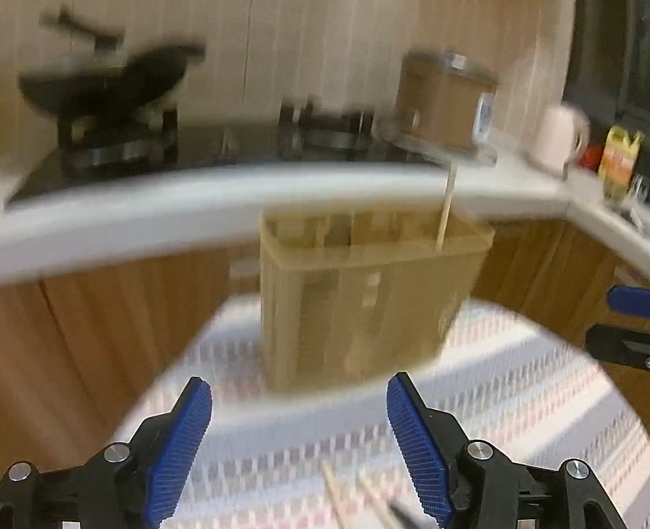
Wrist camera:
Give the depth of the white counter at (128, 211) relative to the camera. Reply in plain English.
It's about 0.314 meters away.
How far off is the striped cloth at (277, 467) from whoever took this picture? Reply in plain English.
0.236 meters.
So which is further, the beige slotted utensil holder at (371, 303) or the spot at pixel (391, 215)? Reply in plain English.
The spot at pixel (391, 215), it's more distant.
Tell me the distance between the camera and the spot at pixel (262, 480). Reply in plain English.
Somewhere near 0.225 meters.
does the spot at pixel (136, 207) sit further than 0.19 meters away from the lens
Yes.
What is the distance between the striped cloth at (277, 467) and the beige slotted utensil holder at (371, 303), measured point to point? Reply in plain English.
I get 0.144 meters.
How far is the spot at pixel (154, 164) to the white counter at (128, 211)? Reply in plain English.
Somewhere around 0.153 meters.
